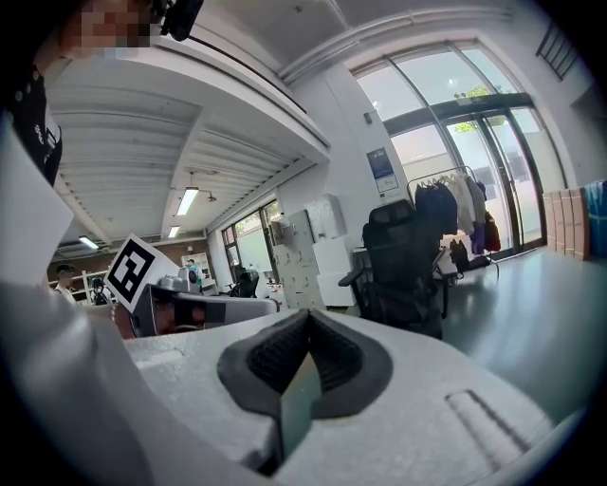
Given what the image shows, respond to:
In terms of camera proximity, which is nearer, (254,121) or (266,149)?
(254,121)

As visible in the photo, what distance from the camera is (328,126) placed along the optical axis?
2241 mm

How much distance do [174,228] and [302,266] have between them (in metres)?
3.691

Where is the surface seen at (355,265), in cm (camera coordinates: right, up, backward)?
(69.4, -39.3, -196.4)

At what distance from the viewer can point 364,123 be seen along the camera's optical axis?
6.217 feet

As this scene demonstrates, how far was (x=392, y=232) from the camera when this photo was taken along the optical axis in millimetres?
1007

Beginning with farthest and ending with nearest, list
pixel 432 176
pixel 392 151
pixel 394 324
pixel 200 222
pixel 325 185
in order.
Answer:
1. pixel 200 222
2. pixel 325 185
3. pixel 392 151
4. pixel 432 176
5. pixel 394 324

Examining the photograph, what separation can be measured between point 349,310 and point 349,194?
174.4 cm

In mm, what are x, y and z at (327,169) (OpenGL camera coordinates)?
(373, 1192, -2362)

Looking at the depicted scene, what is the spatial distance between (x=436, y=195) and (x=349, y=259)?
1.435 m

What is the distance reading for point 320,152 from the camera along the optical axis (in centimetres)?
206.2

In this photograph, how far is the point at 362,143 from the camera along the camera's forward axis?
1.972m

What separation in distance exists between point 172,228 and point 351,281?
452.1 cm

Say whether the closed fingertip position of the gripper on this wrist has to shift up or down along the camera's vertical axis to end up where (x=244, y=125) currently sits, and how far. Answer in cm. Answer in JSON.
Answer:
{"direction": "up", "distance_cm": 124.3}

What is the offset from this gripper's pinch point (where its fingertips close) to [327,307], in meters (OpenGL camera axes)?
(0.349, -1.058, -2.051)

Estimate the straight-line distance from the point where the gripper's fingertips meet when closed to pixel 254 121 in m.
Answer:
1.762

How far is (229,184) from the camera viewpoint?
273.2 cm

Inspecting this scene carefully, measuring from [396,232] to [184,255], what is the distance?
5963mm

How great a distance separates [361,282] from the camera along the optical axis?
6.839 feet

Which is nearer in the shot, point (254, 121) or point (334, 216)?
point (254, 121)

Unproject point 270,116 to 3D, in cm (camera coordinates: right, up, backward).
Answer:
(-36.7, 125.3, -120.3)

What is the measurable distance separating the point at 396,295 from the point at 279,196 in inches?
111.29

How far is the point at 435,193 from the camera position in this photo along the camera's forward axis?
1.418 m

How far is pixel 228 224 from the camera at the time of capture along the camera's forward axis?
4.469m

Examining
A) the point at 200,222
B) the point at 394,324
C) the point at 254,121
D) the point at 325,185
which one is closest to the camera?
the point at 394,324

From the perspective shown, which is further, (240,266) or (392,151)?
(240,266)

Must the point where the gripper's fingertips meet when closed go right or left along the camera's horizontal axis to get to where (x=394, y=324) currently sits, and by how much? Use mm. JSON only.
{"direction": "right", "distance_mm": 496}
